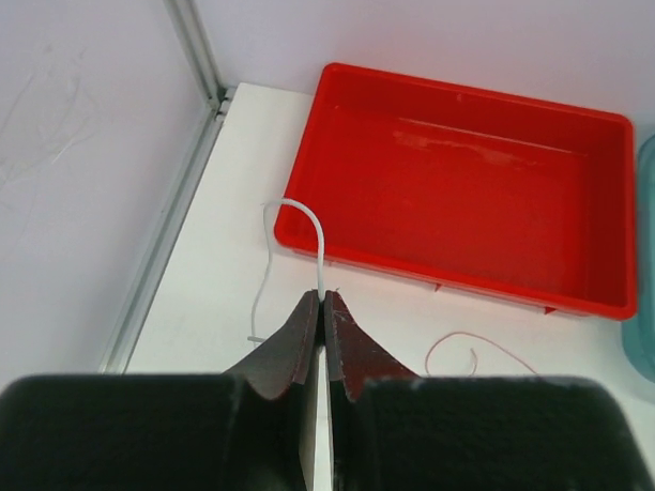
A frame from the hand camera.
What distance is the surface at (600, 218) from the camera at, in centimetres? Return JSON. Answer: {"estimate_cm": 56.8}
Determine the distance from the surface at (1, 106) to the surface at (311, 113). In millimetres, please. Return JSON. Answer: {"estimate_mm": 349}
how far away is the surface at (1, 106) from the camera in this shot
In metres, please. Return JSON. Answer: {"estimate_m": 0.361}
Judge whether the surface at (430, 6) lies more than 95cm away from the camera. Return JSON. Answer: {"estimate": false}
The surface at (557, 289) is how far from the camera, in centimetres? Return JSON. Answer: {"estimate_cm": 56.0}
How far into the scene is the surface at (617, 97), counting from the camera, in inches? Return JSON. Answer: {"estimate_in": 22.1}
